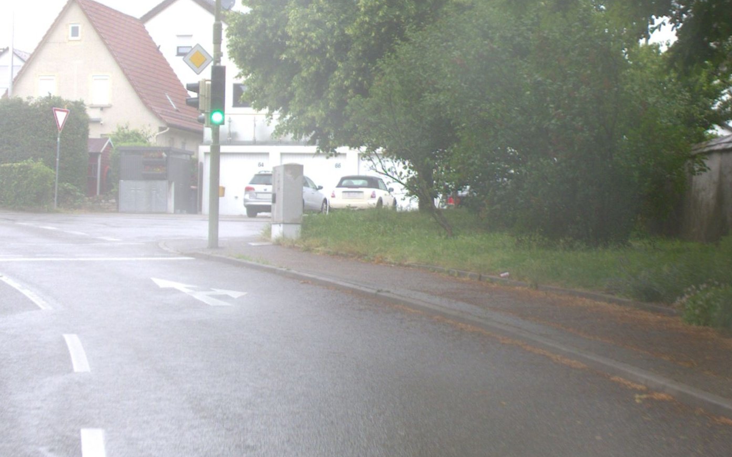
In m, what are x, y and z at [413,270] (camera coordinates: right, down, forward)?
(0.64, 0.56, 24.33)

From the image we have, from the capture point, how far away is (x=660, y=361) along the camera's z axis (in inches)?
528

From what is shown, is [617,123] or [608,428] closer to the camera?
[608,428]

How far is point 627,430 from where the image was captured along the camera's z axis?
10549 millimetres

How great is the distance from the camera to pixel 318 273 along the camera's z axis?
24.3 metres

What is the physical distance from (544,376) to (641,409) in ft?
5.61

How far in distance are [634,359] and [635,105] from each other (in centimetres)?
1411

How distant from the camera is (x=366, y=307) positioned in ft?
62.2

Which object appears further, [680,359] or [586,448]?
[680,359]

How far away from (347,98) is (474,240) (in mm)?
8675

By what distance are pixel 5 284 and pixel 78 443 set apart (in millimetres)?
12131

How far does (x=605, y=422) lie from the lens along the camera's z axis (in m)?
10.7

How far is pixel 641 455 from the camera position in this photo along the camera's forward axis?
9.57m

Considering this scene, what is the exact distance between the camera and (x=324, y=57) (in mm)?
35711

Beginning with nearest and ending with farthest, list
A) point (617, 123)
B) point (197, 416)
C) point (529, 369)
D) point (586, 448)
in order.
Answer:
point (586, 448), point (197, 416), point (529, 369), point (617, 123)

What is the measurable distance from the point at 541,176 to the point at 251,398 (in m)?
14.4

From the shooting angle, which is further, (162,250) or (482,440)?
(162,250)

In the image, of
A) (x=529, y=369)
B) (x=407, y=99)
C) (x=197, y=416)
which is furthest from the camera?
(x=407, y=99)

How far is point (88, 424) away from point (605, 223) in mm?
16284

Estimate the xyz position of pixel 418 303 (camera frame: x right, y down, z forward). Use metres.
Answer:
(0.56, 0.80, 19.27)

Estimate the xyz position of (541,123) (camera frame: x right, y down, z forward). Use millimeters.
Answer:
(2536, -1515, 26105)

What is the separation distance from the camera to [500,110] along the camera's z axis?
27.1 metres

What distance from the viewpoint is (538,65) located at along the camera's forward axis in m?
27.9
